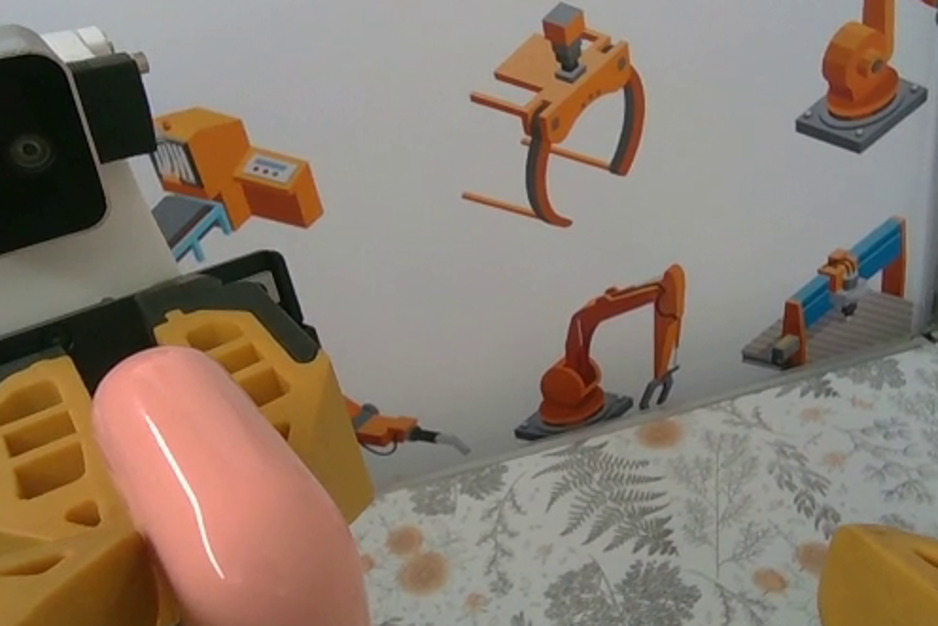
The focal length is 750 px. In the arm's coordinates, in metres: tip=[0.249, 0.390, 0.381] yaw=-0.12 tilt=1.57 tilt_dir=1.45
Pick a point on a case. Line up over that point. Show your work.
Case: at (237, 541)
Spot straight below the gripper: below the image
Offset right in the image ≈ -0.027 m
Offset up in the image ≈ -0.005 m, ignoring height (the point only appears above the landing spot because of the viewpoint)
Image right, in the arm's axes = (cos(yaw), sin(yaw)) = (cos(-0.12), sin(-0.12)) = (0.993, -0.120)
Image up, in the arm's axes = (-sin(yaw), cos(yaw)) = (0.120, 0.993)
Move = offset right × image right + offset up × image up = -0.027 × (0.993, -0.120) + (-0.005) × (0.120, 0.993) = (-0.027, -0.002) m
Goal = tip + move = (0.249, 0.390) + (-0.027, -0.002) = (0.222, 0.388) m
Length of the move = √((-0.027)² + (-0.002)²) = 0.027 m
Already lined up (within 0.02 m)? 0.027 ≥ 0.02, so no
